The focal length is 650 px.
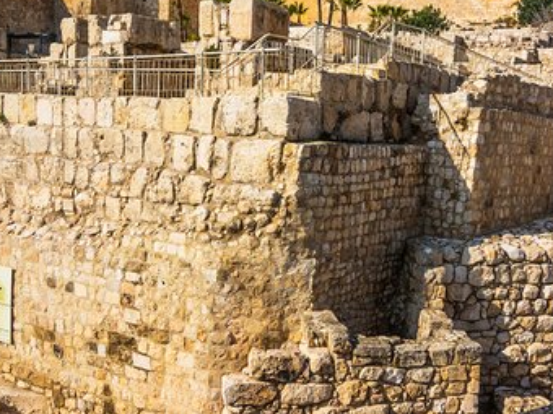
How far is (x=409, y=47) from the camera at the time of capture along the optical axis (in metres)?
12.0

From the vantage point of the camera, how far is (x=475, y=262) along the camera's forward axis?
7.33 meters

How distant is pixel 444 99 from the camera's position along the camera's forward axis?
8235 millimetres

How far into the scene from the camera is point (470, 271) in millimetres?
7342

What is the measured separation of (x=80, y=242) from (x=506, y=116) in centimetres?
581

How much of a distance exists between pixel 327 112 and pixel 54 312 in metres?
4.17

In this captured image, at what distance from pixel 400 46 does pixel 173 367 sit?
26.2ft

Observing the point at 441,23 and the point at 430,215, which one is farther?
the point at 441,23

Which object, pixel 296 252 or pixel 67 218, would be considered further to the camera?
pixel 67 218

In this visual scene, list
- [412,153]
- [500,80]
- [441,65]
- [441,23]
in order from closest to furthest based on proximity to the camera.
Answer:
[412,153] < [500,80] < [441,65] < [441,23]

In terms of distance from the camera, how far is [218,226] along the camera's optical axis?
664 centimetres

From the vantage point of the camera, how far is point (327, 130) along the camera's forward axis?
22.7 ft

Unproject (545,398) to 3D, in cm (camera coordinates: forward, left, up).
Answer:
(734, -317, -226)

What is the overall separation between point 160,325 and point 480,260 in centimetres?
367

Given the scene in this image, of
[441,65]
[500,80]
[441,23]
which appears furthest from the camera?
[441,23]

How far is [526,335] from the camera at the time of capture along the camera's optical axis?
24.7 feet

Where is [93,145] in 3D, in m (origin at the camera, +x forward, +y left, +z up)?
(8.05, 2.18, 0.74)

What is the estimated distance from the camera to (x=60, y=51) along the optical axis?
12526mm

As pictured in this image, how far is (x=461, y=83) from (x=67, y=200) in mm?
5820

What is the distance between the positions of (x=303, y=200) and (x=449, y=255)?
209 cm

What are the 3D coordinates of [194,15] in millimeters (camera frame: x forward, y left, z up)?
(40399, 4922, 11732)

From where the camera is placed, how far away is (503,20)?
37.6m
